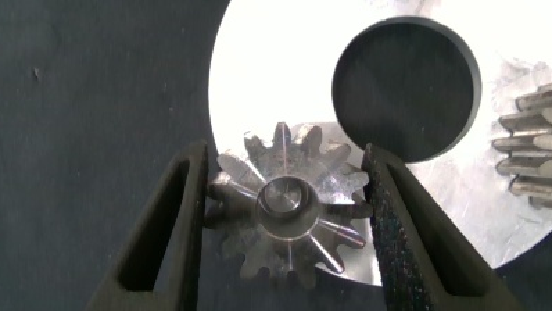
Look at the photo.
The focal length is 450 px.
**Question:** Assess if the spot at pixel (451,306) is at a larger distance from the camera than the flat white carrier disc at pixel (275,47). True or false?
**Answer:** false

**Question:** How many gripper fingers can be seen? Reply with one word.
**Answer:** Two

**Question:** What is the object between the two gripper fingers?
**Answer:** It is a silver metal gear with a hole in the middle.

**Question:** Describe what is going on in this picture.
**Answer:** Two dark gripper fingers are positioned on either side of a shiny metal gear with a hole in its center. Beneath and behind it is a flat, pale metal plate with a rounded edge and a large round opening, and part of another toothed metal piece shows at the right edge. Everything is on a dark surface.

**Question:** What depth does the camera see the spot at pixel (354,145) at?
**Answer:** I'd say 16.0 centimetres.

